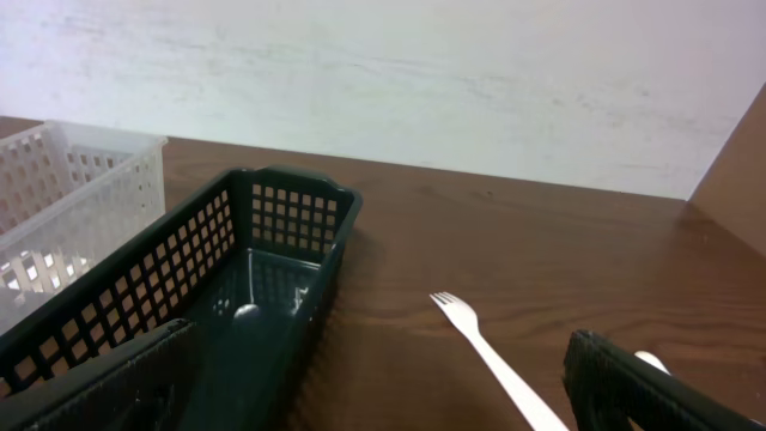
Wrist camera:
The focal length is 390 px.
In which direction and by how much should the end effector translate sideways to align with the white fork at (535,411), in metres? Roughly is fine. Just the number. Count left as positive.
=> -0.11
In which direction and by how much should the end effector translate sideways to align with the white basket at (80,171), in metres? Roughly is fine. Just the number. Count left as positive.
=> 0.30
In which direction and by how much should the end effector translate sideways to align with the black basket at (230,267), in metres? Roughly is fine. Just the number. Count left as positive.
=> 0.14
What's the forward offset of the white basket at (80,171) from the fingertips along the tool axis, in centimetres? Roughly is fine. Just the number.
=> 30
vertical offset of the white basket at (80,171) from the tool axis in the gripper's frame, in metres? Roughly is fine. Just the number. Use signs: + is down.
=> 0.05
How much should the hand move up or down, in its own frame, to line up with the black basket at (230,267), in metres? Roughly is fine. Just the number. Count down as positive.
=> 0.13
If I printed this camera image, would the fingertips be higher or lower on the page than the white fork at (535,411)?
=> higher
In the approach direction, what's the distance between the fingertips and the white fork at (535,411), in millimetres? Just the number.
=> 121
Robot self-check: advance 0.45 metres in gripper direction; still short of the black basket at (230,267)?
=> no
